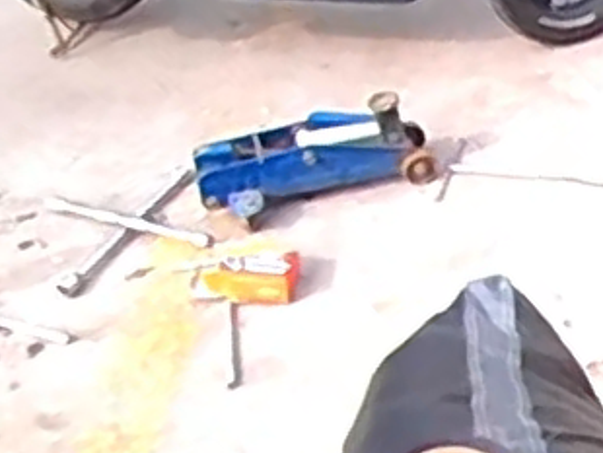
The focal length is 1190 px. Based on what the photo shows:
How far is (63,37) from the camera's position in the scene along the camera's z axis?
7.323 feet

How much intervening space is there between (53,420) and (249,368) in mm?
267

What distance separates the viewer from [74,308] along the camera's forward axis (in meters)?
1.797

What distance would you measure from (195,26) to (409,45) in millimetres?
402

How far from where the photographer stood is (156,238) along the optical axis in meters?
1.893

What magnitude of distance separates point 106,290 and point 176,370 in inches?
7.77

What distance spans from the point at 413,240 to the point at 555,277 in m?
0.238

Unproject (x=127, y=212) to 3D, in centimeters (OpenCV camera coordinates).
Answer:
(-27.3, -2.1, 194.1)

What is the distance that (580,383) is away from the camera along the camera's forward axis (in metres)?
0.512

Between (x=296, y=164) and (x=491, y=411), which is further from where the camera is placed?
(x=296, y=164)

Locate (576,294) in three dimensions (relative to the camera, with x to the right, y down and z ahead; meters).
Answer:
(0.411, 0.102, 1.746)

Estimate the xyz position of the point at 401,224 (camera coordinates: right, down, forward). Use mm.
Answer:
(160, -3, 1896)

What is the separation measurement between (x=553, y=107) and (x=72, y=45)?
0.877 m

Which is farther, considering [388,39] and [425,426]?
[388,39]

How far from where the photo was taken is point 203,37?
7.428 feet

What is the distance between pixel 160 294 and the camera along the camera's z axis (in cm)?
180.5

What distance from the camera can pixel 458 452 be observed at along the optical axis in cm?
37.7

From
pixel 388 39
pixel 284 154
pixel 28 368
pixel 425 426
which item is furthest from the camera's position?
pixel 388 39

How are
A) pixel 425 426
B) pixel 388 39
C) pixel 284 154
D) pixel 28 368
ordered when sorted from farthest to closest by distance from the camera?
pixel 388 39
pixel 284 154
pixel 28 368
pixel 425 426

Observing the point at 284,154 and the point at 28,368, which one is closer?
the point at 28,368

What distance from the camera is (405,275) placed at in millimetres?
1828

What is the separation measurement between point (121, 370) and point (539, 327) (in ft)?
3.999

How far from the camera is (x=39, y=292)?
5.992 feet
